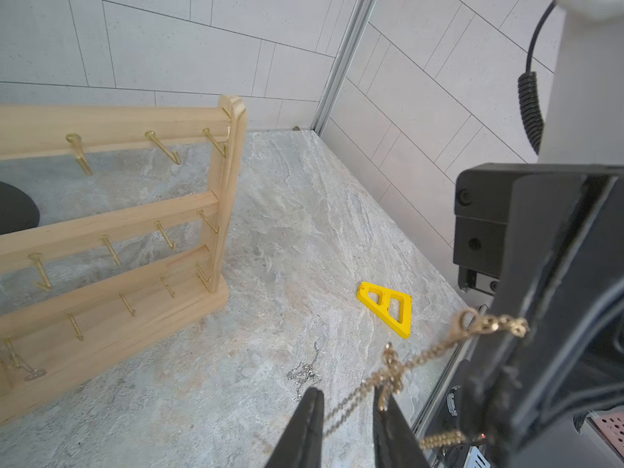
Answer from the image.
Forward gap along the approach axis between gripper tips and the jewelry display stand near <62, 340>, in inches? ~5.6 inches
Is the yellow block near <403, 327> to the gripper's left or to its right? Right
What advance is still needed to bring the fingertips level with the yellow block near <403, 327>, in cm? ~32.4 centimeters
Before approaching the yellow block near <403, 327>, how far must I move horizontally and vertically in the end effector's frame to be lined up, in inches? Right: 4.1 inches, down: 10.8 inches
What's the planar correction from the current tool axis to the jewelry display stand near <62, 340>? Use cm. Left: 30.5 centimeters, down: 12.1 centimeters
